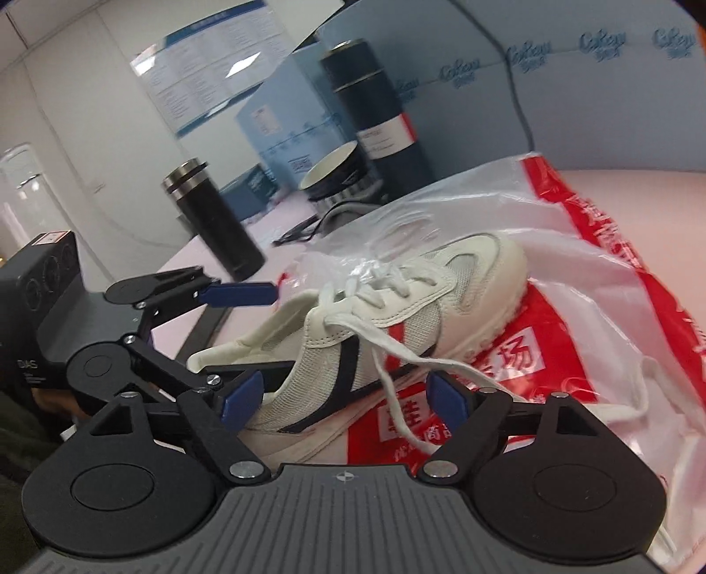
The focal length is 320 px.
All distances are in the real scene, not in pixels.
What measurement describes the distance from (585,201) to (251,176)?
2.502 ft

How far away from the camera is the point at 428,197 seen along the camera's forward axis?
30.5 cm

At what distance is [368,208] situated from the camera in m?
0.378

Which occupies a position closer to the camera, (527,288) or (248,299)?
(527,288)

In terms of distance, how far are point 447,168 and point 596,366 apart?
0.352 metres

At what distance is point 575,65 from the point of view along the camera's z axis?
0.669ft

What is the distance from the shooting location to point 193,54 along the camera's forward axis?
171.2cm

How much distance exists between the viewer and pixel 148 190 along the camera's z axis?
184.0 centimetres

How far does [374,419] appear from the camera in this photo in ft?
0.642

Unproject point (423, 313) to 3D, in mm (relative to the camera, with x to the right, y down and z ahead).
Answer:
(42, 11, 169)

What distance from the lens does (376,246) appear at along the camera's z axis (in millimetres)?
334

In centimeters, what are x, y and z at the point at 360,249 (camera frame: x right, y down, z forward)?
(1.9, -4.6, 34.2)

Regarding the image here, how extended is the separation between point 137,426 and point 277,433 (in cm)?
10.8

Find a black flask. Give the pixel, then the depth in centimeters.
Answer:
(212,221), 46.6 centimeters

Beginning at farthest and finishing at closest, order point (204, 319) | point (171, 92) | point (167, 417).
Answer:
point (171, 92), point (204, 319), point (167, 417)

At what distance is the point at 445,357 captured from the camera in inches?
6.83

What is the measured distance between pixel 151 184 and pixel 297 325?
2.193 metres

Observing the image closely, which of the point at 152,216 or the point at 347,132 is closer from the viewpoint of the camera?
the point at 347,132
